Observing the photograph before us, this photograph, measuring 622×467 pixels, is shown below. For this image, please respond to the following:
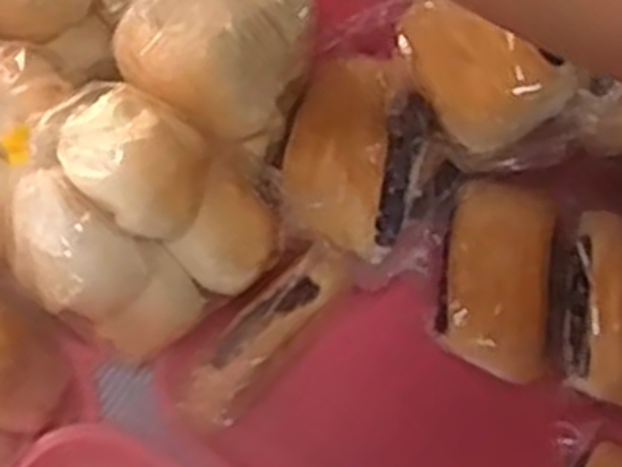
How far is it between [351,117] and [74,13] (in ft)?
0.520

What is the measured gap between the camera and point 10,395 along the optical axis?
0.570m

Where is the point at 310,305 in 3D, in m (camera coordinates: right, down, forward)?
(-0.001, 0.037, 0.564)

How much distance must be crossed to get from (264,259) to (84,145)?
113 millimetres

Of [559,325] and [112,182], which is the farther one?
[559,325]

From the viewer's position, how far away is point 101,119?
0.516m

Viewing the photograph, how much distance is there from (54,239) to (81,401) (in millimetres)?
137

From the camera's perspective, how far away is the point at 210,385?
0.541 m

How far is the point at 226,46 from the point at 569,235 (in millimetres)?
227

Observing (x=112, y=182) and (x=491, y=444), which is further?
(x=491, y=444)

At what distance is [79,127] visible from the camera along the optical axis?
1.686ft

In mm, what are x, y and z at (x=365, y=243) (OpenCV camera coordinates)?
(29, 6, 598)

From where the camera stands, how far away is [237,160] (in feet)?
1.899

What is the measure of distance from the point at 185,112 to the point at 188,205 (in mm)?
47

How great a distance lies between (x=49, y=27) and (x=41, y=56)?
1.11 inches

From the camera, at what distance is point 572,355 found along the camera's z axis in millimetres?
597

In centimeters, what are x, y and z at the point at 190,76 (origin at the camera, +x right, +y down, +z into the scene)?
(-5.9, -7.6, 53.4)

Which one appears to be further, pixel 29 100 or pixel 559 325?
pixel 559 325

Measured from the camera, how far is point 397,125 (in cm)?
58.6

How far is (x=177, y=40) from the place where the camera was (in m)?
0.529

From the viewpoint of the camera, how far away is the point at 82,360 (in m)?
0.606

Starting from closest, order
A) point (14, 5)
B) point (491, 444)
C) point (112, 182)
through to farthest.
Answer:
point (112, 182)
point (14, 5)
point (491, 444)

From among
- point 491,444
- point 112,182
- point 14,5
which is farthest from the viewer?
point 491,444
